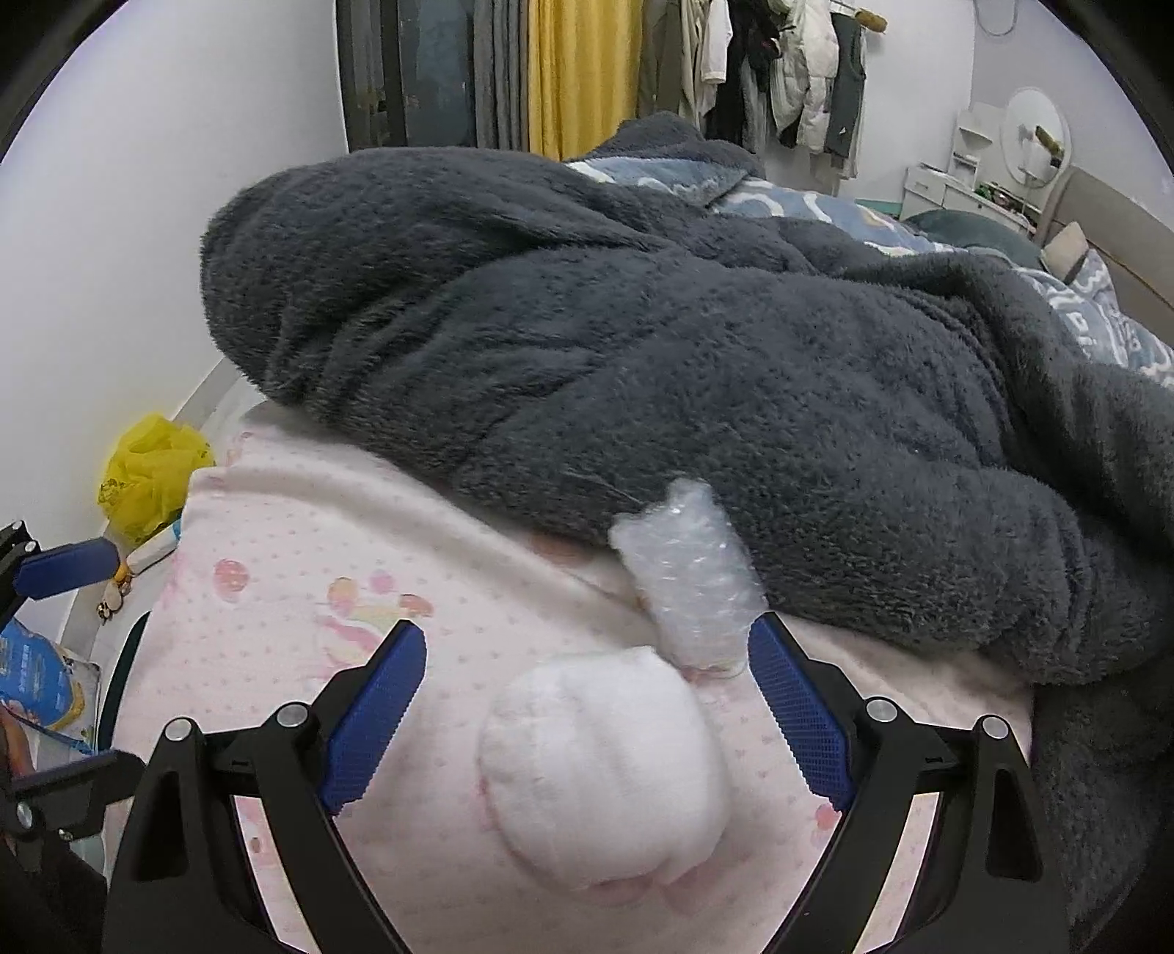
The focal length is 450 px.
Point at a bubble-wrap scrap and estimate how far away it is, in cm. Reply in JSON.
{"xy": [690, 572], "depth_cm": 13.3}
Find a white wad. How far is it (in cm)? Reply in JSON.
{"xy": [601, 762], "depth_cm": 10.3}
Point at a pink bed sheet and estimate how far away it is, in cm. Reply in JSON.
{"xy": [279, 587], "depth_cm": 16.5}
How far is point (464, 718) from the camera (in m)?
0.142
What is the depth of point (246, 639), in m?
0.146
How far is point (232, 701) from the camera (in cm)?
12.7
